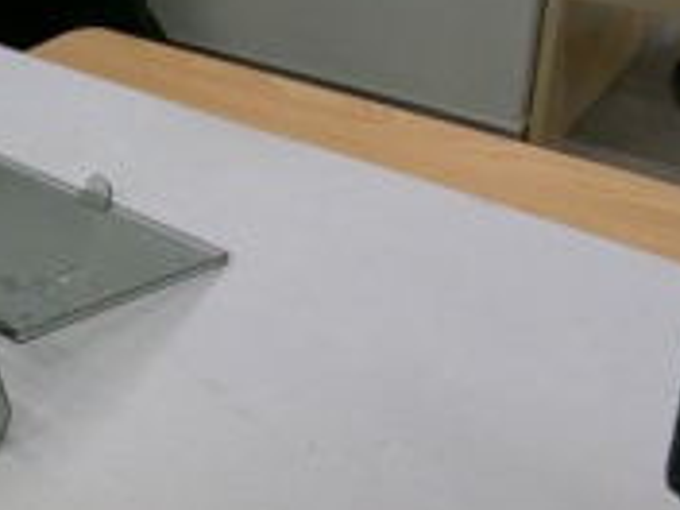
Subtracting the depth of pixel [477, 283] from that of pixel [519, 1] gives 43 in.
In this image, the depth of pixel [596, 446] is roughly 12 in.
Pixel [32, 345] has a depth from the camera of 13 in.
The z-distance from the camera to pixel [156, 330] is 14 in.
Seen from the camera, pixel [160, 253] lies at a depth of 15 in.
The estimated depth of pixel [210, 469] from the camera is 11 in.
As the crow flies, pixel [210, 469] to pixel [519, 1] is 52 in.
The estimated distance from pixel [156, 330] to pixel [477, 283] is 5 in.
